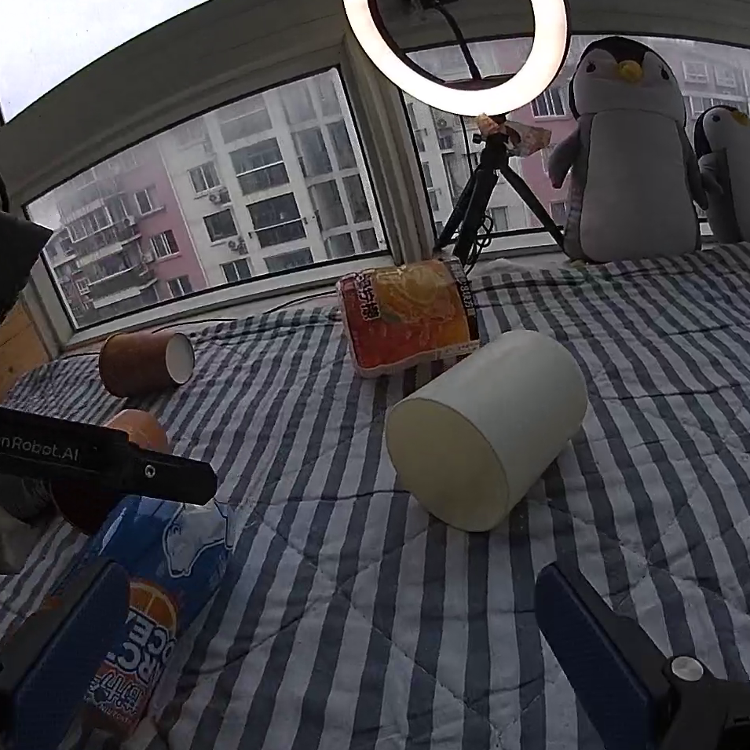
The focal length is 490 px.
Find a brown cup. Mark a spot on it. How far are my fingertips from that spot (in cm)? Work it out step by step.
Where the fingertips would meet: pixel (332, 553), depth ≈ 12.9 cm
Brown cup: pixel (137, 363), depth ≈ 45.9 cm
Forward = object depth - fingertip depth = 45.9 - 12.9 = 33.0 cm
Right of the fingertips ≈ -19.3 cm
Down from the fingertips ≈ -9.4 cm
Distance = √(forward² + right² + down²) = √(33.0² + (-19.3)² + (-9.4)²) = 39.4 cm
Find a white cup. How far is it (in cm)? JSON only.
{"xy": [473, 437], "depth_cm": 19.4}
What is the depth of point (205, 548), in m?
0.215
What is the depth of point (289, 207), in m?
0.672
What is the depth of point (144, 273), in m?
0.781
